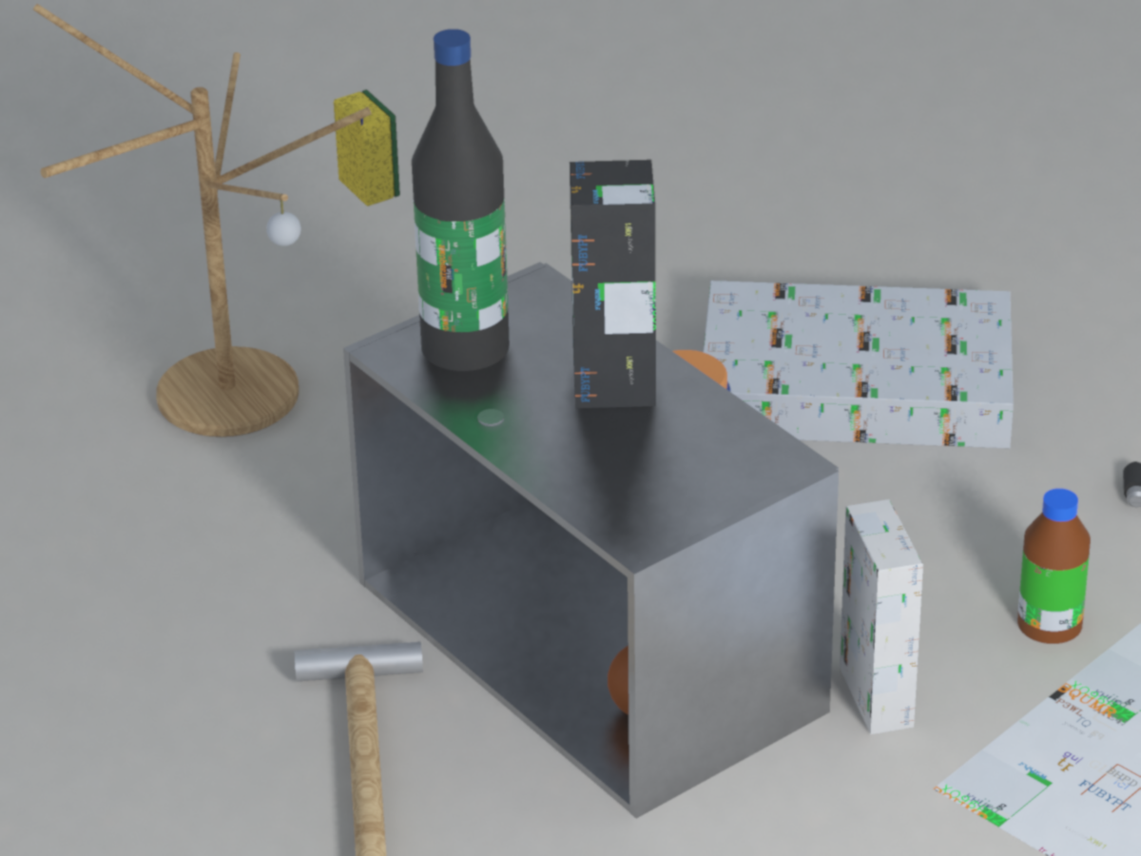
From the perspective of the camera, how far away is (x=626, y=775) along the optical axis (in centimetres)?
279.3

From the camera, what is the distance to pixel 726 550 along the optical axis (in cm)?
266.9

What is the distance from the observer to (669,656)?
268.8cm

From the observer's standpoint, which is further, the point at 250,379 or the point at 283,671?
the point at 250,379

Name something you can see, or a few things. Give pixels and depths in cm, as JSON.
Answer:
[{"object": "coin", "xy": [491, 417], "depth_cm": 278.0}, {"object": "bottle", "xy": [1054, 571], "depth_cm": 288.6}]

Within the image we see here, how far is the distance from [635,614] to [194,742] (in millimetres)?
446

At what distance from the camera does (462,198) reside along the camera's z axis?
2736 mm

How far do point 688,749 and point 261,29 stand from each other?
4.526ft

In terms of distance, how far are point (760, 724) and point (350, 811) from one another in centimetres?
35.1

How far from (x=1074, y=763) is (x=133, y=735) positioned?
2.621ft

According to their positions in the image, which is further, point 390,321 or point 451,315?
point 390,321

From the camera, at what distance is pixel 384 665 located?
2.90 meters

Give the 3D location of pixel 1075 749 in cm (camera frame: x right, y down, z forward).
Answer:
(42.6, 27.2, 282.1)

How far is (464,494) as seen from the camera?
3.04 meters

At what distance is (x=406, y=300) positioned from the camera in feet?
11.12

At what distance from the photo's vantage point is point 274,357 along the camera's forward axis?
3.29 metres

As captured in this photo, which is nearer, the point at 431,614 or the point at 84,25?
the point at 431,614

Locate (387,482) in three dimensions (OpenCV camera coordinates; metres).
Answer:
(-0.163, 0.049, 2.969)
